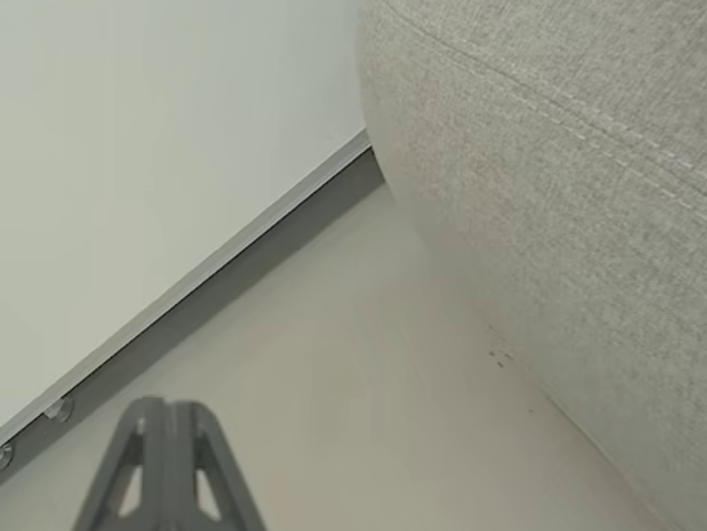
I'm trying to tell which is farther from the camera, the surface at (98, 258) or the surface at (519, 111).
surface at (98, 258)
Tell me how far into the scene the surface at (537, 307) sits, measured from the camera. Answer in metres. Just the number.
0.329
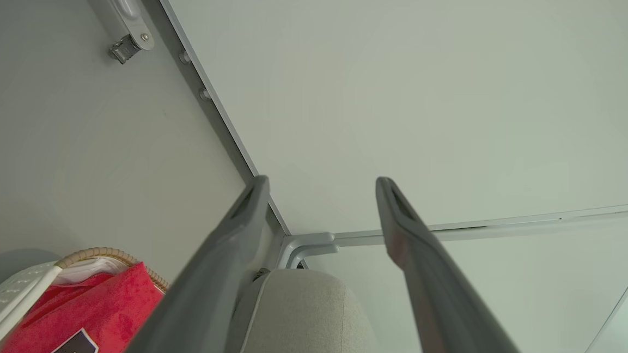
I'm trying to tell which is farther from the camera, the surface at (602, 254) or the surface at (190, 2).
surface at (602, 254)
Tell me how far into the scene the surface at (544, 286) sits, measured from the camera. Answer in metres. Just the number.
0.818
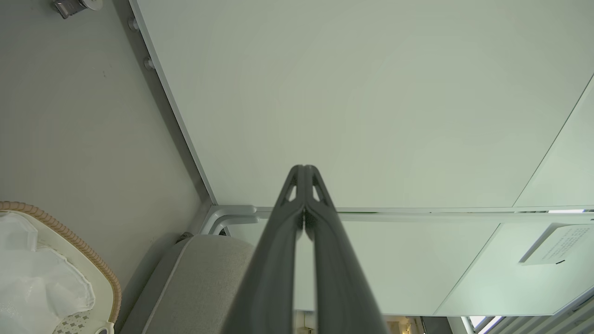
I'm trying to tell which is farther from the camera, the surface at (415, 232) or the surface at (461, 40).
surface at (415, 232)
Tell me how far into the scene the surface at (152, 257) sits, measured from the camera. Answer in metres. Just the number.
0.673
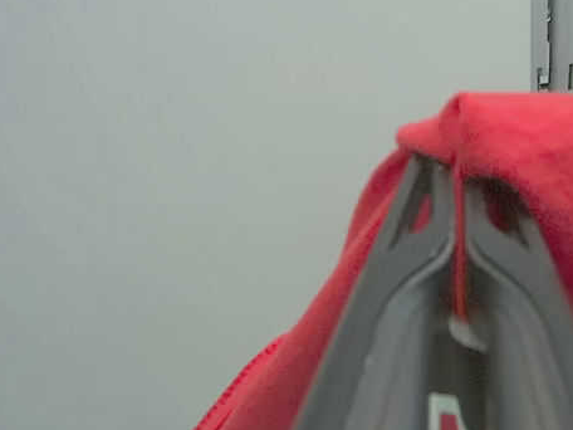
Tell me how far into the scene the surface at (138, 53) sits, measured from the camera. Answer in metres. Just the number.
0.552
